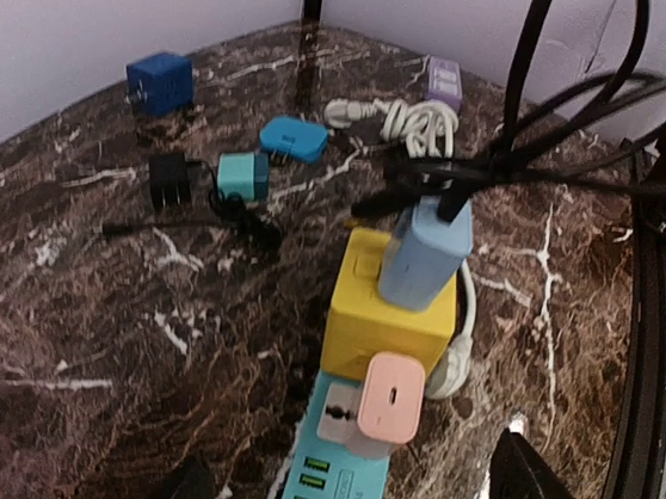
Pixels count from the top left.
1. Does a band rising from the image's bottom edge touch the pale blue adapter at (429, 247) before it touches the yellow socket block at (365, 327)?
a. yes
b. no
b. no
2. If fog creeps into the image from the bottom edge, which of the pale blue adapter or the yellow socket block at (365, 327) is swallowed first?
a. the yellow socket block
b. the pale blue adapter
a. the yellow socket block
